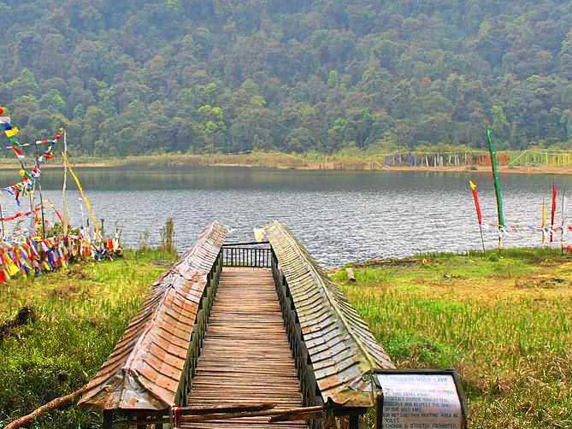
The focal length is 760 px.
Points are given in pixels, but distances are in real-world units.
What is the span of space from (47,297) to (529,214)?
107 ft

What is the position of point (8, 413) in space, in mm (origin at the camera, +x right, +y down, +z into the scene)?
(-3297, 2363, 9045)

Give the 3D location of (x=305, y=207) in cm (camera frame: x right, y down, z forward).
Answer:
(118, -45, 4600)

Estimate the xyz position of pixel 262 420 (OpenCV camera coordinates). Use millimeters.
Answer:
(-239, 2113, 7893)

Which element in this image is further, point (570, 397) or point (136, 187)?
point (136, 187)

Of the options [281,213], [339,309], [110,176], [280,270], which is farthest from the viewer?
[110,176]

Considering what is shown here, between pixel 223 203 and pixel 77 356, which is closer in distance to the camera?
pixel 77 356

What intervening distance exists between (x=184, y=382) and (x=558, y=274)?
16137mm

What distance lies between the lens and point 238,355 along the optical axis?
9765 millimetres

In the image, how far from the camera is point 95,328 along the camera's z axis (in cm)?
1204

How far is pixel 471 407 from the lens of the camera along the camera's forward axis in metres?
8.98

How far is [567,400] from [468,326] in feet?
12.5

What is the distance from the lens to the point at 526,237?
34.4 meters

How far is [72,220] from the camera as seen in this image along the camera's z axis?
3837 cm

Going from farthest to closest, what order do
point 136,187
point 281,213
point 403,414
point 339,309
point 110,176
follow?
point 110,176
point 136,187
point 281,213
point 339,309
point 403,414

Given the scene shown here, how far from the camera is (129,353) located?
239 inches

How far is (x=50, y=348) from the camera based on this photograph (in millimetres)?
10755

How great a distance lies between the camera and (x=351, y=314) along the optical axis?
8.00 meters

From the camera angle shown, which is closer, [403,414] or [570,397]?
[403,414]

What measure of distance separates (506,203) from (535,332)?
1447 inches

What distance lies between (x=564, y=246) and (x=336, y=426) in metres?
24.1

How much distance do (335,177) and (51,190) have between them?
1148 inches

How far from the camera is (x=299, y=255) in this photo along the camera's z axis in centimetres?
1183
